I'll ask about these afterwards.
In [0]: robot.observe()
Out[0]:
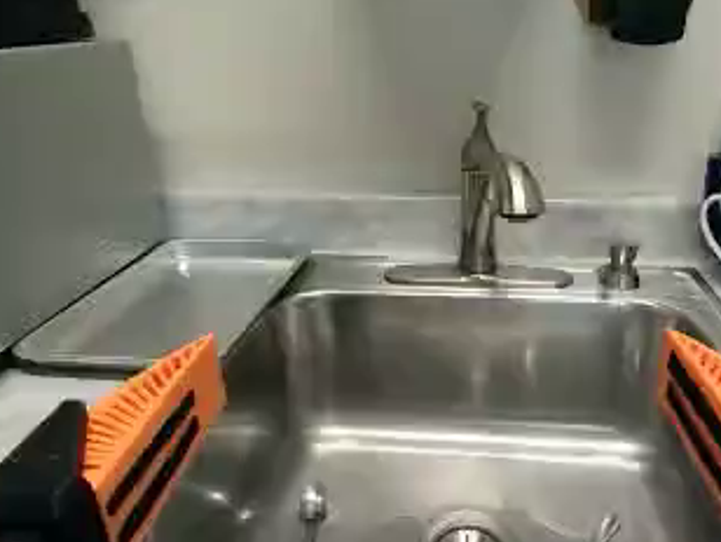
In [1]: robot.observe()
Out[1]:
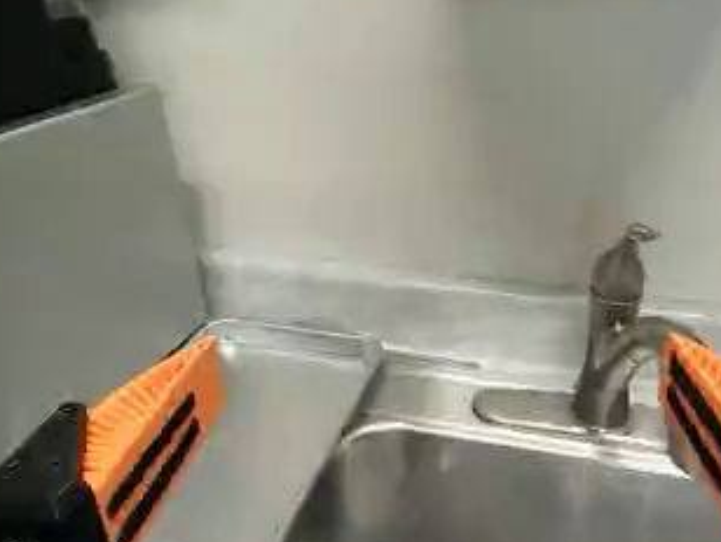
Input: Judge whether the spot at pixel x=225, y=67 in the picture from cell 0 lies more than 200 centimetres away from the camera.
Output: No.
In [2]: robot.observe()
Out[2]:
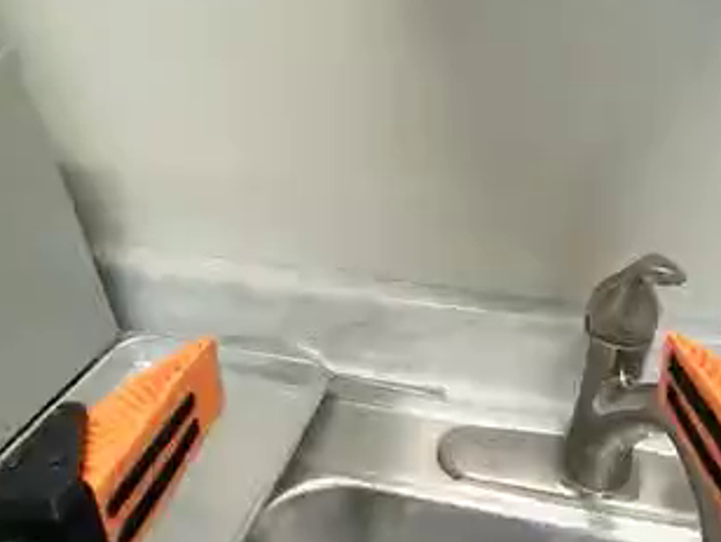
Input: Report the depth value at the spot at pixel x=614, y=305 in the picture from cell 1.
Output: Its depth is about 48.6 centimetres.
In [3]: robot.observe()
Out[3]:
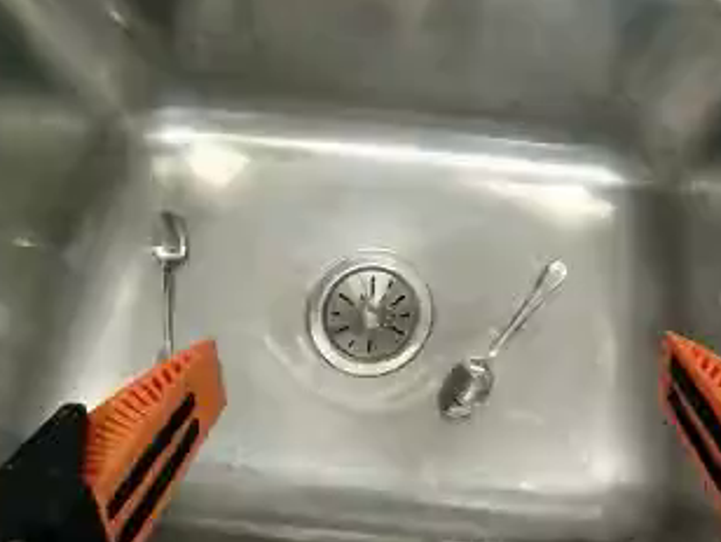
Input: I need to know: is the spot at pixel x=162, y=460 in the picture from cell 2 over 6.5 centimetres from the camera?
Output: Yes.
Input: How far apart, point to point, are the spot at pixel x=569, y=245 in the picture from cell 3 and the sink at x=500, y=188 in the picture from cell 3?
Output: Roughly 8.5 centimetres in a straight line.
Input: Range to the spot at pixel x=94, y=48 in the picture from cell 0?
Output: I'd say 72.5 centimetres.
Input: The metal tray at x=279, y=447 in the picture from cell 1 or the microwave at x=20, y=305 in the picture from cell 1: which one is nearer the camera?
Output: the microwave
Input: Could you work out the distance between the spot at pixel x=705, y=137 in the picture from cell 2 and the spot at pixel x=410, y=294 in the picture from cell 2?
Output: My estimate is 28.9 centimetres.
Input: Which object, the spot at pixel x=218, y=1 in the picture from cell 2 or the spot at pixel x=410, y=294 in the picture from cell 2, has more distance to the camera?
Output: The spot at pixel x=410, y=294 in the picture from cell 2, I'd say.
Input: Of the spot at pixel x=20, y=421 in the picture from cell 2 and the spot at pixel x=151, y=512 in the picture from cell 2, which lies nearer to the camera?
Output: The spot at pixel x=151, y=512 in the picture from cell 2 is closest.
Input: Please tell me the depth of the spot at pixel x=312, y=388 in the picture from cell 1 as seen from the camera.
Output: Looks like 66.3 centimetres.
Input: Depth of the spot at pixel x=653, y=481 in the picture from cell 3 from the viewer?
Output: 42.4 centimetres from the camera.
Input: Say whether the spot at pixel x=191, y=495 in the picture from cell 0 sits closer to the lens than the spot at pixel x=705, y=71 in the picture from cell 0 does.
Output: Yes.
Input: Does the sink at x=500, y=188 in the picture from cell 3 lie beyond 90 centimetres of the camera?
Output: No.
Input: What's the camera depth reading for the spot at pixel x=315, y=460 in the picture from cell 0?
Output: Estimated at 77.3 centimetres.
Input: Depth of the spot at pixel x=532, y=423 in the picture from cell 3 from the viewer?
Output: The depth is 47.3 centimetres.
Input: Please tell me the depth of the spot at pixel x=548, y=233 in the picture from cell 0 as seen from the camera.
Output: It's roughly 81.0 centimetres from the lens.
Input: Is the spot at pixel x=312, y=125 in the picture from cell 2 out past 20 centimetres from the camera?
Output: Yes.
